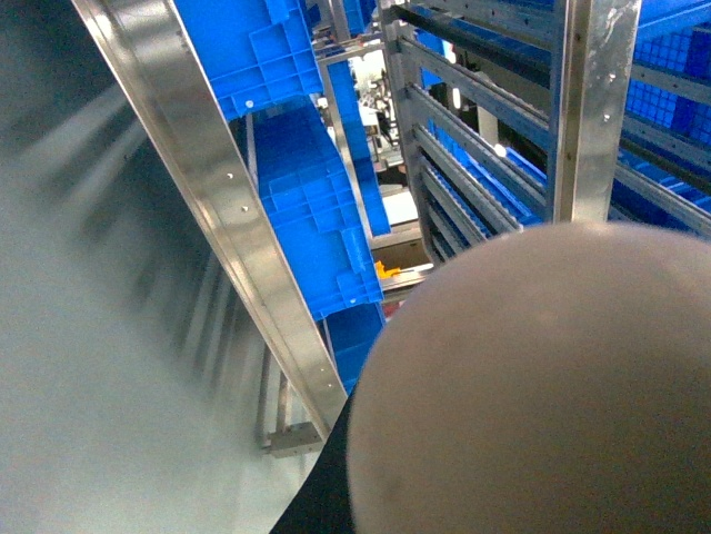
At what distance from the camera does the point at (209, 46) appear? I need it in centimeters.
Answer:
62.5 cm.
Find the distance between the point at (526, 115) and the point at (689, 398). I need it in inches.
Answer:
30.4 in.
